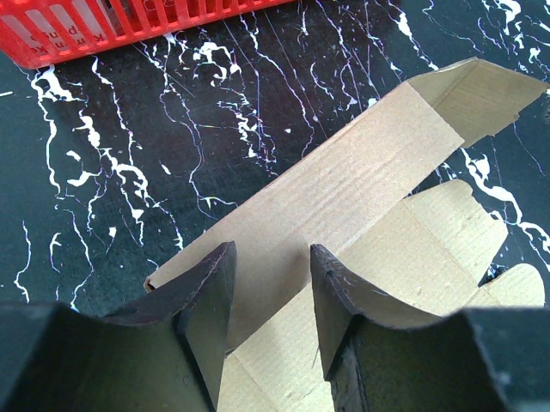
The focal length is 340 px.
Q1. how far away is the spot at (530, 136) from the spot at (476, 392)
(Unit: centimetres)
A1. approx 35.4cm

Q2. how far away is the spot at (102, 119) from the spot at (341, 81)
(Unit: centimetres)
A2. approx 20.2cm

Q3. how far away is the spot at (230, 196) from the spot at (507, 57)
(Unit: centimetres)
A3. approx 30.7cm

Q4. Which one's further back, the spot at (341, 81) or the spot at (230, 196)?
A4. The spot at (341, 81), it's more distant.

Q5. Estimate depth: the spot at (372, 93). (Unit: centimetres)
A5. It's roughly 29.7cm from the lens.

